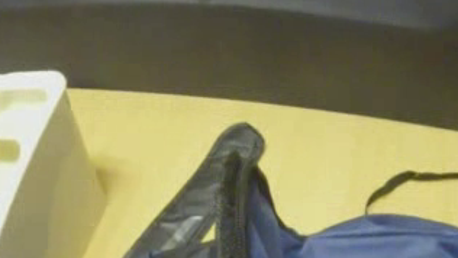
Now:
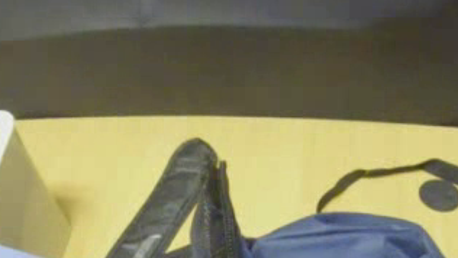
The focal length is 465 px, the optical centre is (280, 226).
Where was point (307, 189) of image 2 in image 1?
[355, 186]
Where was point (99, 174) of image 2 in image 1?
[140, 150]
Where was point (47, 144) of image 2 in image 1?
[89, 114]
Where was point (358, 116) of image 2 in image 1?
[410, 118]
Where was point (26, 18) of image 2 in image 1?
out of view
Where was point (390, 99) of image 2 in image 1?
[445, 103]
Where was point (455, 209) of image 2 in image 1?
out of view
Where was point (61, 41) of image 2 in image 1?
[116, 12]
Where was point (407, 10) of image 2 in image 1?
out of view
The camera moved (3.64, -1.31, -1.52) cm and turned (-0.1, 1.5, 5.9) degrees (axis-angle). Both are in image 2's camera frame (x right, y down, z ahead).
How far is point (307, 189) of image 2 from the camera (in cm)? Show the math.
Same point in image 1: (355, 186)
Lens distortion: too large to triangulate
Depth ≈ 56.6 cm
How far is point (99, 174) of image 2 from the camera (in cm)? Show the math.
Same point in image 1: (140, 150)
Lens distortion: too large to triangulate
Depth ≈ 60.9 cm
